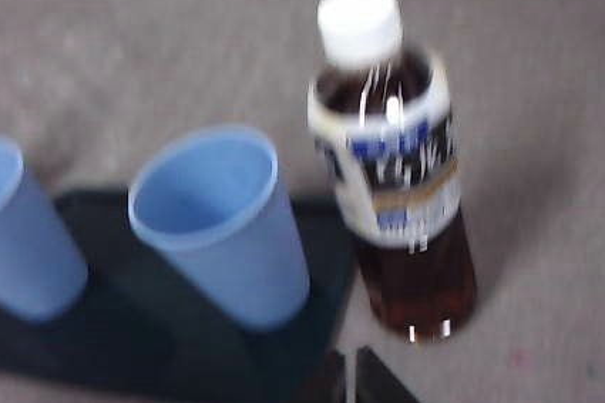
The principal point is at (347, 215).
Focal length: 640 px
Q1. Report the 3D vector pointing from the gripper's fingertips to the dark tea bottle. Axes: x right, y down, z forward. Units: cm.
A1. (1.2, -7.5, 12.7)

Q2. Could you work out the 3D offset from the gripper's fingertips to the label? Three numbers please, in cm, along the camera axes: x right, y down, z forward.
A2. (1.7, -5.1, 13.9)

